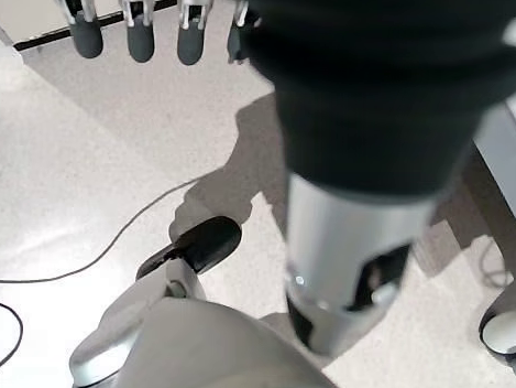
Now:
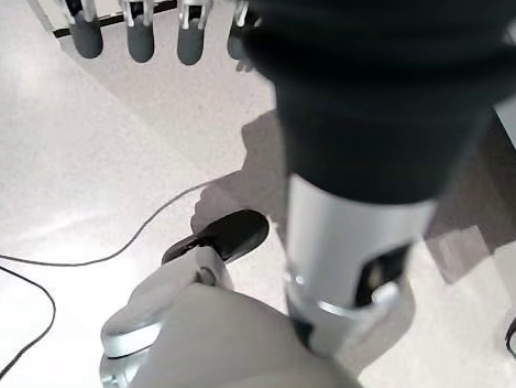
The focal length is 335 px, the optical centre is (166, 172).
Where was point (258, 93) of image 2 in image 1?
[226, 98]
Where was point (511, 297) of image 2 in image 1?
[482, 289]
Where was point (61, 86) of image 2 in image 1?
[24, 101]
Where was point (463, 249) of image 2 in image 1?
[434, 244]
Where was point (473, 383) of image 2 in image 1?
[449, 377]
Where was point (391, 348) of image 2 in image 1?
[367, 348]
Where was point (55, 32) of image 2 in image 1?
[16, 46]
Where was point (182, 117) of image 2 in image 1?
[150, 126]
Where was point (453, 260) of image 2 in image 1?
[424, 255]
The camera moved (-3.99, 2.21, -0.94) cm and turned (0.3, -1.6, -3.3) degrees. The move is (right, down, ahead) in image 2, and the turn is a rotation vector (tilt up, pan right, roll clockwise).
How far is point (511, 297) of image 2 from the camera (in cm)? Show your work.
In image 1: (482, 289)
Lens distortion: too large to triangulate
Estimated depth ≈ 56.9 cm
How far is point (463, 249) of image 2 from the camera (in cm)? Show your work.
In image 1: (434, 244)
Lens distortion: too large to triangulate
Estimated depth ≈ 58.9 cm
